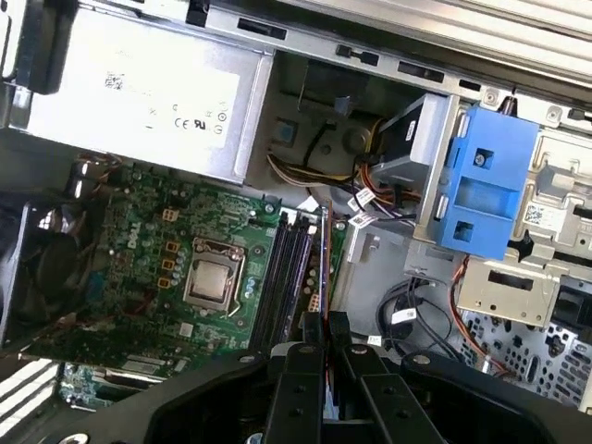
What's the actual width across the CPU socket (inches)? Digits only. 2.0
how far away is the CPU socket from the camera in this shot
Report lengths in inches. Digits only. 14.1
